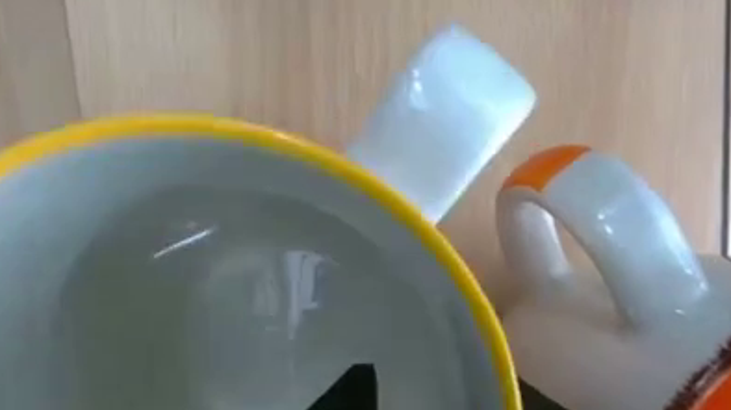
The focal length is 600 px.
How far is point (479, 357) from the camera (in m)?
0.084
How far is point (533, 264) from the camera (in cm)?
14.9
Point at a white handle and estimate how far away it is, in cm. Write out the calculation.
Position in the image: (574, 184)
Edges: (520, 168), (667, 315)
Size in pixels = √((667 - 520)² + (315 - 168)²) = 208 px
Physical size ≈ 3.8 cm
Depth = focal length × physical size / size in pixels = 600 × 3.8 / 208 = 11.0 cm
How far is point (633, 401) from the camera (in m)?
0.095
